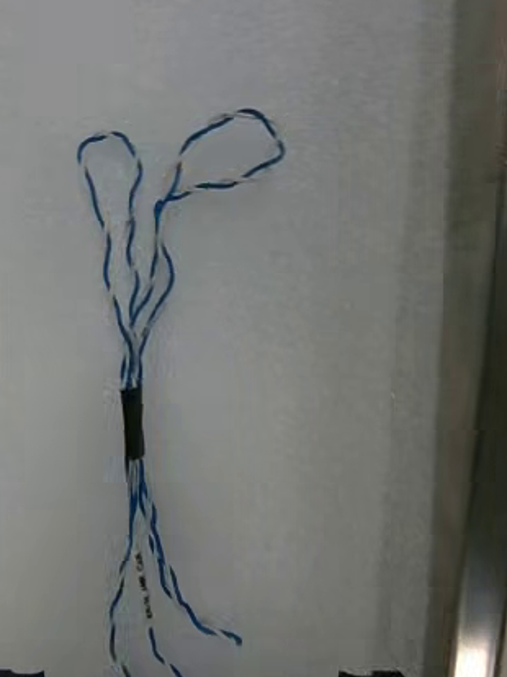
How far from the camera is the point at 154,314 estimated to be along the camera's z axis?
0.554ft

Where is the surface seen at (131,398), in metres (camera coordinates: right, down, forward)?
(-0.032, 0.016, 0.170)

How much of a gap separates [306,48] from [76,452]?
0.390 ft

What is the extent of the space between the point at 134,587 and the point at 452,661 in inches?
3.39

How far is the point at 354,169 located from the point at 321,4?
0.129 ft

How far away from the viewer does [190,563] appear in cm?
17.7

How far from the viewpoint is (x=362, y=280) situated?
0.551 feet

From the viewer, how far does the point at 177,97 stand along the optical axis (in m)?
0.163

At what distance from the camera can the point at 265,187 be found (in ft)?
0.542

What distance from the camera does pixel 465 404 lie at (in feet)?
0.551

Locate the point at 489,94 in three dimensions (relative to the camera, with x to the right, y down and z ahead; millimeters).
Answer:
(55, -57, 158)

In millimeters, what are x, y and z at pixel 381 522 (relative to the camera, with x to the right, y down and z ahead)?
(35, 50, 176)

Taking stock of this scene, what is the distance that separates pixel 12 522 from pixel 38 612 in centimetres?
2.8

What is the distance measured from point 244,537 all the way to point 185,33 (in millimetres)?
131

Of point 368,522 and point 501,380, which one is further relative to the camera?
point 368,522

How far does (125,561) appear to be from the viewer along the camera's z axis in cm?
17.6

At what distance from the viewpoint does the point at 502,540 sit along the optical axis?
16.1 centimetres

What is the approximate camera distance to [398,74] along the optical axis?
0.162m

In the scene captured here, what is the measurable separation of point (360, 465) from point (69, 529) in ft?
0.270

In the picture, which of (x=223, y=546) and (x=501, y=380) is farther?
(x=223, y=546)
